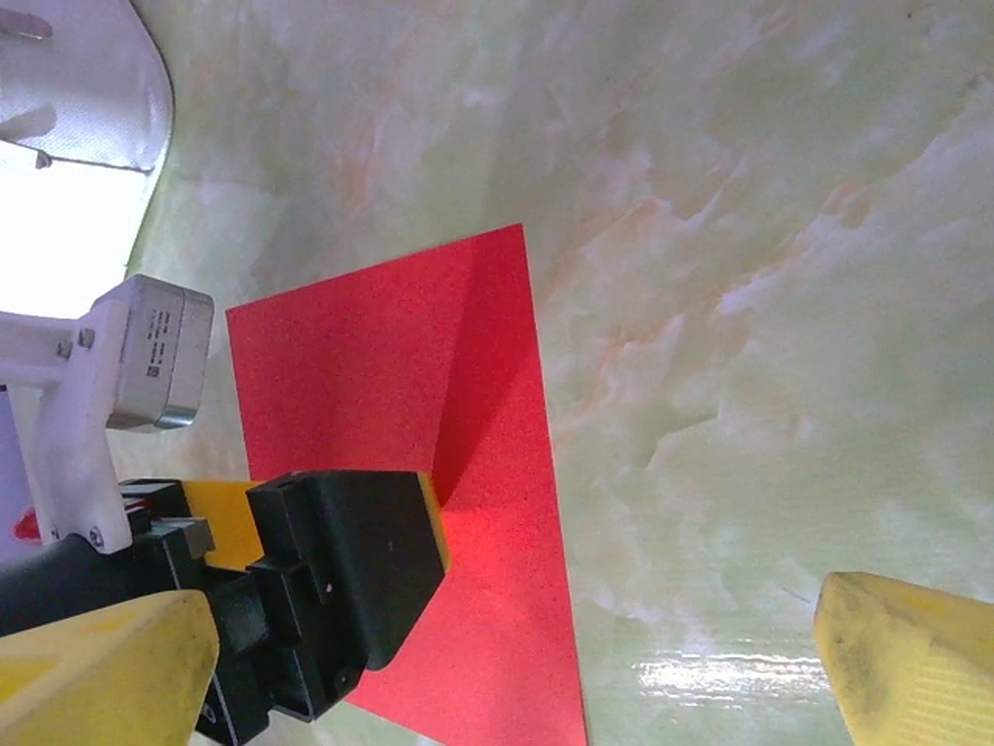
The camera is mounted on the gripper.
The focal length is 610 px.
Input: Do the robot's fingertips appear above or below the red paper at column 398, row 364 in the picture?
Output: Below
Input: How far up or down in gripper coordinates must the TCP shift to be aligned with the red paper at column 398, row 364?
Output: Down: 2.4 centimeters
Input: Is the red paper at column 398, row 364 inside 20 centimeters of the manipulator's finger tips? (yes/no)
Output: Yes
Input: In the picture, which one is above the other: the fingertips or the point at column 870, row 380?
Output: The point at column 870, row 380
